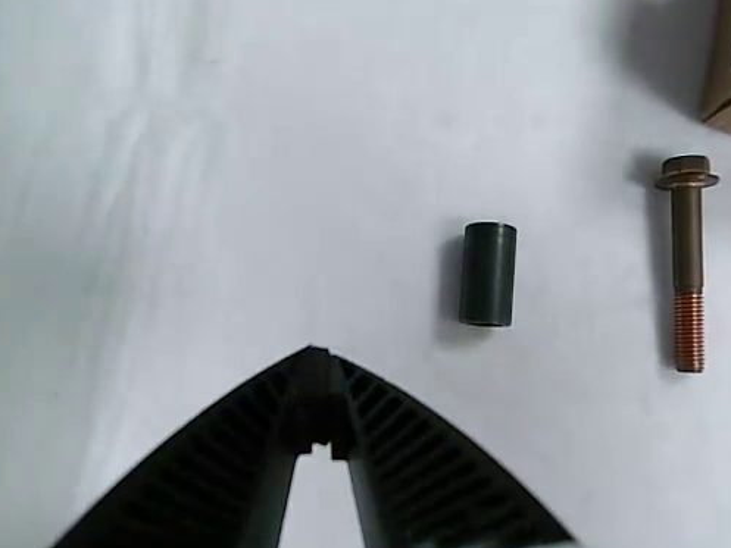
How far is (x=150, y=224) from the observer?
0.804ft

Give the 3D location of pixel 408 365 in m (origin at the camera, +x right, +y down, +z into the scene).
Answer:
(0.015, 0.032, 0.236)

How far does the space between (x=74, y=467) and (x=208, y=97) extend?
142mm

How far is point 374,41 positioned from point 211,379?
0.468ft

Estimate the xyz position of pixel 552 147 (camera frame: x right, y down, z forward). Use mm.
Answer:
(71, -48, 252)

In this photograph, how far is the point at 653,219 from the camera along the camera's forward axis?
0.246m

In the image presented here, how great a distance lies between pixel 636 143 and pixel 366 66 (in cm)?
10.6

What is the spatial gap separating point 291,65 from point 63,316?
126mm

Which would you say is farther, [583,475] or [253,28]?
[253,28]

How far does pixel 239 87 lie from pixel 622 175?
149 millimetres

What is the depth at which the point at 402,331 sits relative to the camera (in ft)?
0.782

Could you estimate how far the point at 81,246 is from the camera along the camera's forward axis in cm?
24.3

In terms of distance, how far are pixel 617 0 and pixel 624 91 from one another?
39mm

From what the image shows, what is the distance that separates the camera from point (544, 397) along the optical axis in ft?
0.769

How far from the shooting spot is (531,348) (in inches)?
9.34

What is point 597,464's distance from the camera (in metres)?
0.230

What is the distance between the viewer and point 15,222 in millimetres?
245

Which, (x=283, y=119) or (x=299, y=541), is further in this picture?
(x=283, y=119)

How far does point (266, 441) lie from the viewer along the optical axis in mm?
106

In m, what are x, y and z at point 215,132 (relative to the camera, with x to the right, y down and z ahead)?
(-0.057, -0.053, 0.252)
